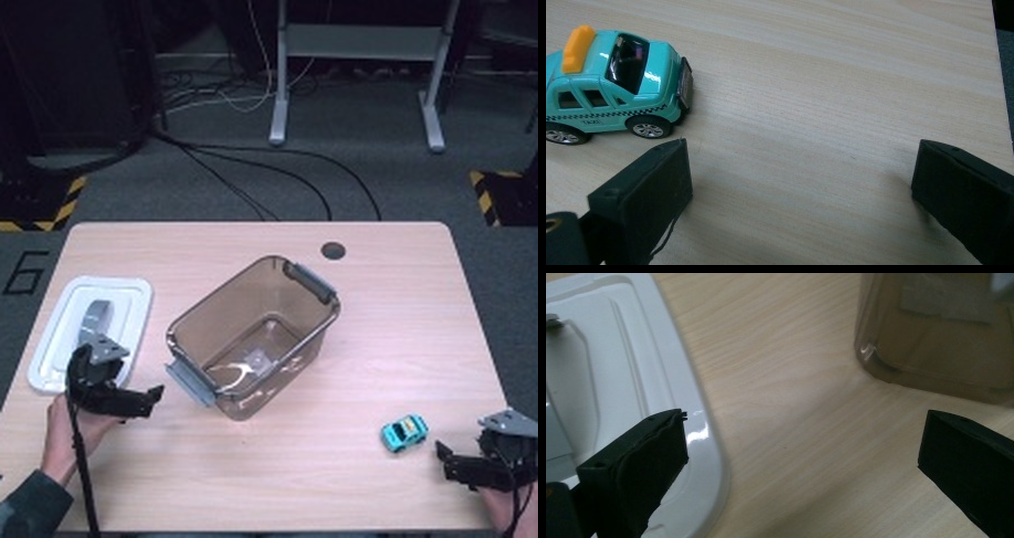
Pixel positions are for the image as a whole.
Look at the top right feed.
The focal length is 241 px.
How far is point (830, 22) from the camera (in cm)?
14.6
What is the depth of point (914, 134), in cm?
10.9
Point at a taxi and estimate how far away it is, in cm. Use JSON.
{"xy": [612, 83], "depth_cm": 8.4}
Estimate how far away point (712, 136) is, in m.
0.110
